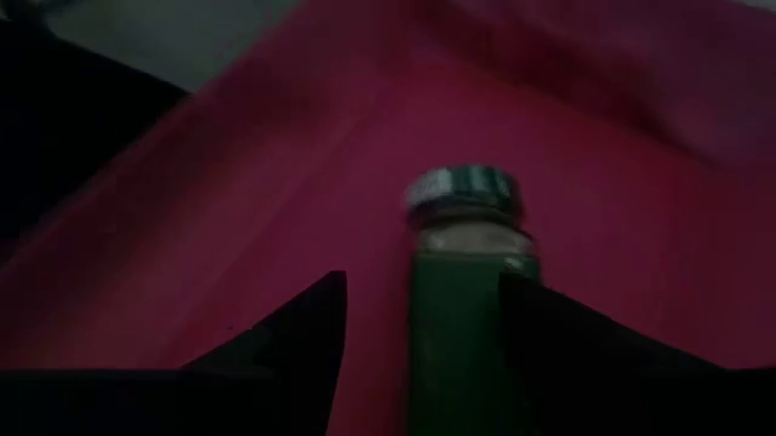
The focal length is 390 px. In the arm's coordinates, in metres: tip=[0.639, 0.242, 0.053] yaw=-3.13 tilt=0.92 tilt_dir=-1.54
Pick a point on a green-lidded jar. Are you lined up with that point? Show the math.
Green-lidded jar: pixel (464, 205)
Where the gripper would land if lowered vertically: (427, 291)
Offset right in the picture: about 0.013 m
Offset up in the picture: about 0.031 m
Picture right, in the arm's axes = (cos(yaw), sin(yaw)) = (cos(-3.13), sin(-3.13)) = (-1.000, -0.012)
Picture up, in the arm's axes = (-sin(yaw), cos(yaw)) = (0.012, -1.000)
Move = offset right * picture right + offset up * picture up = 0.013 * (-1.000, -0.012) + 0.031 * (0.012, -1.000) = (-0.013, -0.031) m
New position = tip + move = (0.639, 0.242) + (-0.013, -0.031) = (0.626, 0.211) m
Distance to move = sqrt((-0.013)^2 + (-0.031)^2) = 0.034 m
Lined up (within 0.02 m)? 0.034 >= 0.02, so no
